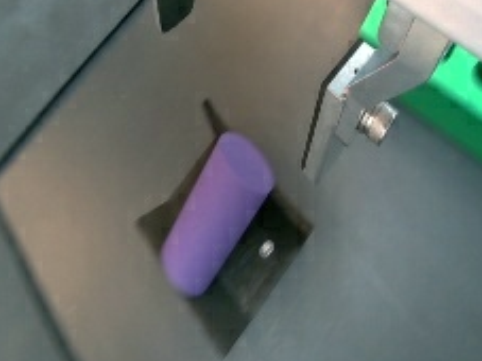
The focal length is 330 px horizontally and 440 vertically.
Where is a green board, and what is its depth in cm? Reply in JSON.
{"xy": [461, 98], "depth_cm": 27.8}
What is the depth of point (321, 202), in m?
0.323
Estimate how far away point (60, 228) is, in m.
0.356
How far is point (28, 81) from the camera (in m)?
0.376
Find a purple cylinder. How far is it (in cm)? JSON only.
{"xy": [232, 185], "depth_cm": 23.7}
